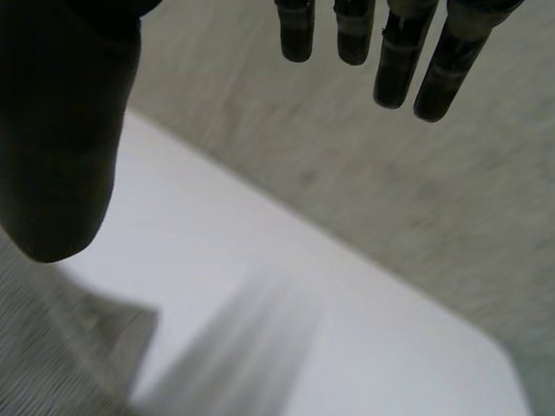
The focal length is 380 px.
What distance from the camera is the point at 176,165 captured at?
0.65 meters

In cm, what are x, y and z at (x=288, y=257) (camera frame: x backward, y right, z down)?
(-56.9, 1.6, 7.3)

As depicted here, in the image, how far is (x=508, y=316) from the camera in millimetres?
635

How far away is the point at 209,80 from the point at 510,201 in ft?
1.78

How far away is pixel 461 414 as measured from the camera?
46.3 centimetres

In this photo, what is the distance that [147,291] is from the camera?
0.39 meters

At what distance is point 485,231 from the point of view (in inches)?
24.02

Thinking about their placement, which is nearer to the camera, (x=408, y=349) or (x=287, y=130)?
(x=408, y=349)

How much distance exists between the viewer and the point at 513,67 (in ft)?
1.75

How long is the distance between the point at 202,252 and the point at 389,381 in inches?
10.85

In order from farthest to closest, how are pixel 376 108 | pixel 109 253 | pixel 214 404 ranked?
pixel 376 108 → pixel 109 253 → pixel 214 404

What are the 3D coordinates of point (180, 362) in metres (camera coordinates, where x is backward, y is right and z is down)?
(-0.342, -0.087, 0.139)

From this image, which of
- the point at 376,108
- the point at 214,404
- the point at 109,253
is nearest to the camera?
the point at 214,404

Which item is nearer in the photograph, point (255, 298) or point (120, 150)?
point (255, 298)

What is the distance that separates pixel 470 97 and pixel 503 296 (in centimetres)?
33.1

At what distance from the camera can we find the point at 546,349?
2.069 ft

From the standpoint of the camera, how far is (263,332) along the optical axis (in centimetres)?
41.8

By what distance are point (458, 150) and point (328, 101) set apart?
0.22 m

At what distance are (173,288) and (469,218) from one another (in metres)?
0.47

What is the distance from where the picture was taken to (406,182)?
0.63 meters

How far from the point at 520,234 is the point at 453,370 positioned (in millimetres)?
240

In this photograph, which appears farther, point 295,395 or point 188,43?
point 188,43

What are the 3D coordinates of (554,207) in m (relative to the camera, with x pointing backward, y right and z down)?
(-0.569, 0.419, -0.002)
